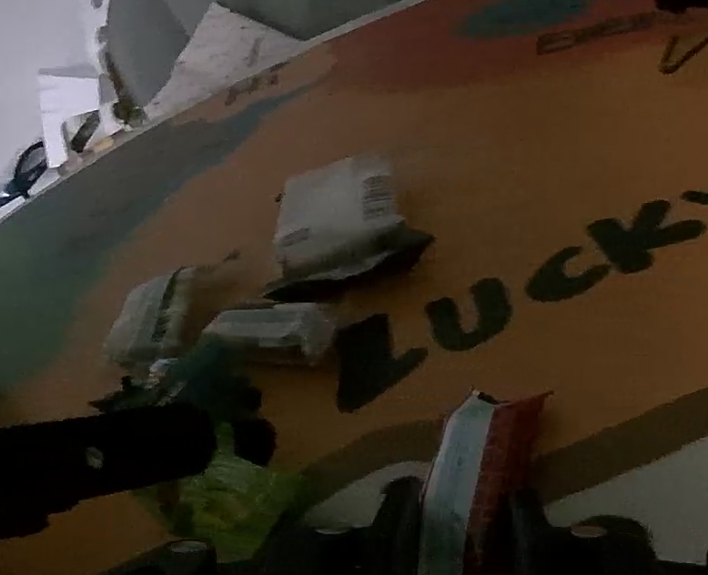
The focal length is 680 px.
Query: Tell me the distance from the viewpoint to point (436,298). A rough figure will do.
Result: 243 millimeters
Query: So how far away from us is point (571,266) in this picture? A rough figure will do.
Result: 224 millimeters
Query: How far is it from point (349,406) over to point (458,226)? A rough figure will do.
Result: 89 millimeters
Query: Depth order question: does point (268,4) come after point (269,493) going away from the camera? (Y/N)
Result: Y
